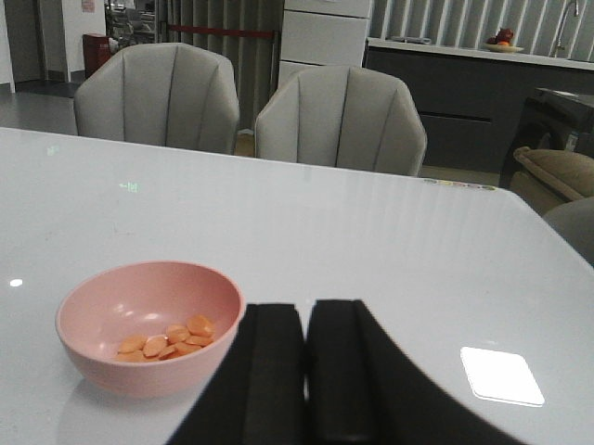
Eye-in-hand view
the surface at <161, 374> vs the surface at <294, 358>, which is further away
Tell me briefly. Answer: The farther one is the surface at <161, 374>.
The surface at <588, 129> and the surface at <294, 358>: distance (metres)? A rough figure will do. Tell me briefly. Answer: 1.83 metres
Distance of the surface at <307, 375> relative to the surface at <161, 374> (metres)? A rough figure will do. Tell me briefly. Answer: Around 0.24 metres.
